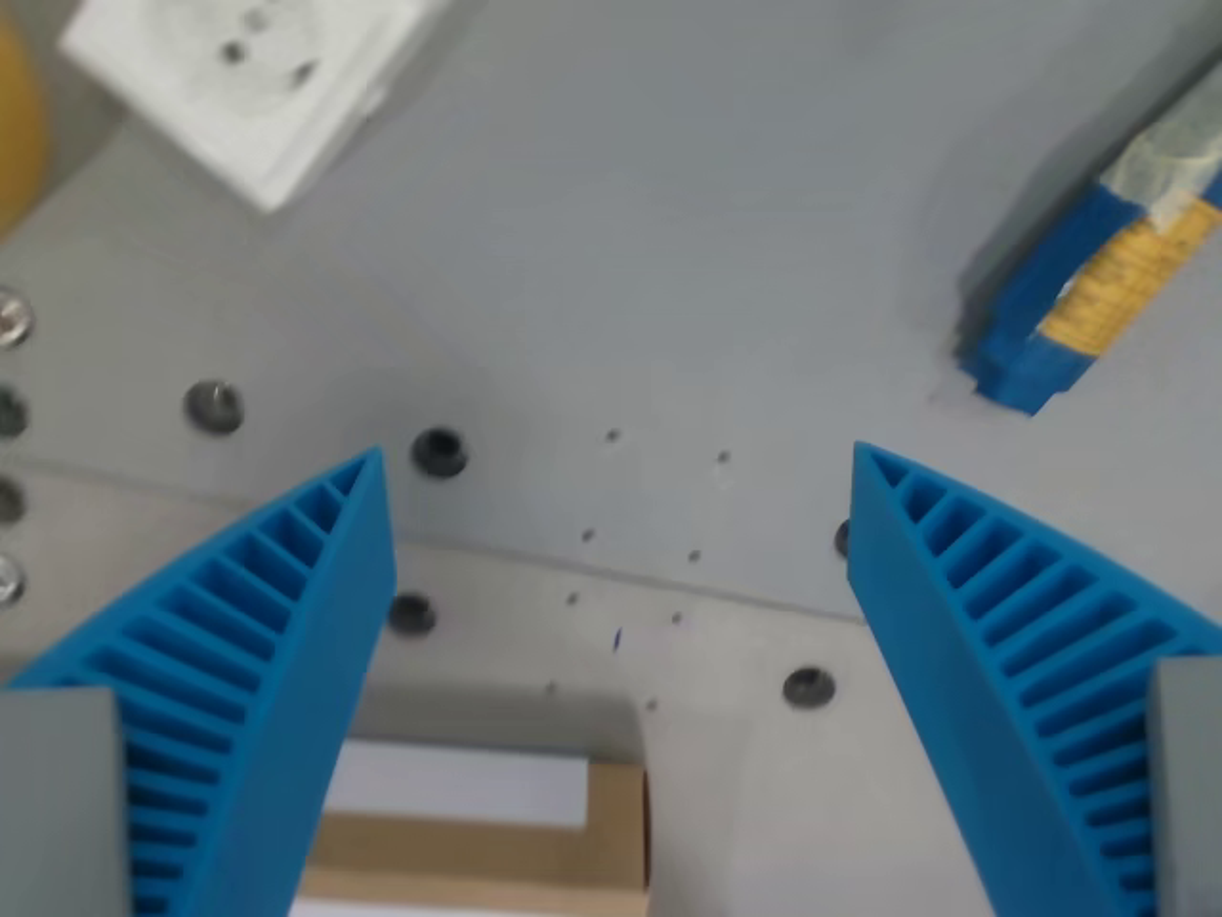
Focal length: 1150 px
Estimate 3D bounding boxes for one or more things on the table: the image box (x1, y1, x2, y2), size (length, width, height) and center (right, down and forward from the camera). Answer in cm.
- blue taped object: [962, 181, 1144, 415], [6.2, 2.8, 3.3], [12.1, -4.7, 32.7] cm

